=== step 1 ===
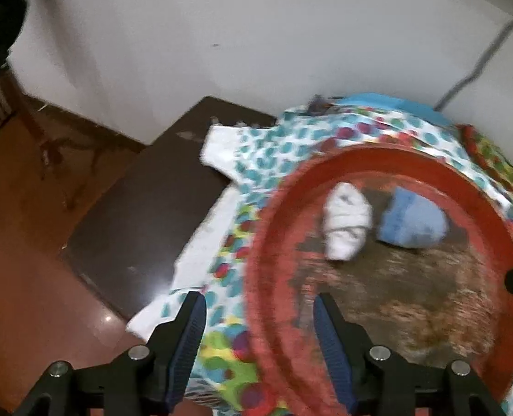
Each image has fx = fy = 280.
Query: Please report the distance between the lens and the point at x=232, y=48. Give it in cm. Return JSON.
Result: {"estimate_cm": 52.2}
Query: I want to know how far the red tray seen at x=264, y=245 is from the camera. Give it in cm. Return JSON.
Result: {"estimate_cm": 24.7}
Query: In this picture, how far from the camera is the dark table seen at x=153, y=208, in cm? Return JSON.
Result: {"estimate_cm": 47.8}
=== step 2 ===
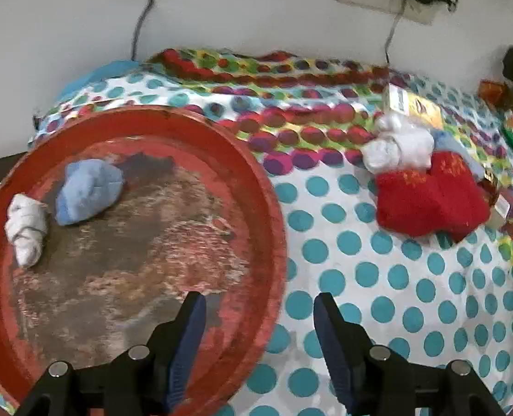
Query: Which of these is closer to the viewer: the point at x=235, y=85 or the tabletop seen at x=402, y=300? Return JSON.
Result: {"estimate": "tabletop seen at x=402, y=300"}
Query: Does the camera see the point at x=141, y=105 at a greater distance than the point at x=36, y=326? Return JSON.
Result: {"estimate": true}
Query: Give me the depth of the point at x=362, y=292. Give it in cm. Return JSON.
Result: {"estimate_cm": 22.6}
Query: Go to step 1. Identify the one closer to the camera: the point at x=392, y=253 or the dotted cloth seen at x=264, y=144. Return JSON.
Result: {"estimate": "point at x=392, y=253"}
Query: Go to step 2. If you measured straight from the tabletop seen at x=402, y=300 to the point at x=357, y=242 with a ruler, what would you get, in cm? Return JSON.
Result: {"estimate_cm": 7.1}
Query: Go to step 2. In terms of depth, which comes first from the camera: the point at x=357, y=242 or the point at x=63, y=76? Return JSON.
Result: {"estimate": "point at x=357, y=242"}
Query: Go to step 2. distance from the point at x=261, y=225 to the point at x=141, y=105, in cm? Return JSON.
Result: {"estimate_cm": 18.9}
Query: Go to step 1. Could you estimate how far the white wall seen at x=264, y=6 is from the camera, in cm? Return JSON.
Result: {"estimate_cm": 41.1}
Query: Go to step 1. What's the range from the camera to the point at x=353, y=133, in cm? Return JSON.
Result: {"estimate_cm": 34.6}
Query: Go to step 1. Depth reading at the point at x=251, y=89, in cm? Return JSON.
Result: {"estimate_cm": 58.5}
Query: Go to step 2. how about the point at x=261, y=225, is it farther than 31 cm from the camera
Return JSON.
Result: {"estimate": false}
